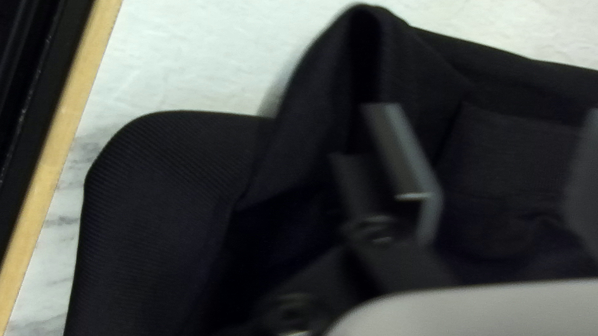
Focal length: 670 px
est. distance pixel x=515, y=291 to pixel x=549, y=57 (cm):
21.3
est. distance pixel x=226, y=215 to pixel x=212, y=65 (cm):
5.0
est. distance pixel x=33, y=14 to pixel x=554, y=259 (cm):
22.0
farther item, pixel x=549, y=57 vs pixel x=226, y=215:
pixel x=549, y=57
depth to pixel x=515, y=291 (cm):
8.1
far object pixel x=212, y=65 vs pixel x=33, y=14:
pixel x=212, y=65
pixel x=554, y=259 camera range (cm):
28.4
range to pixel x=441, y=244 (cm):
26.5
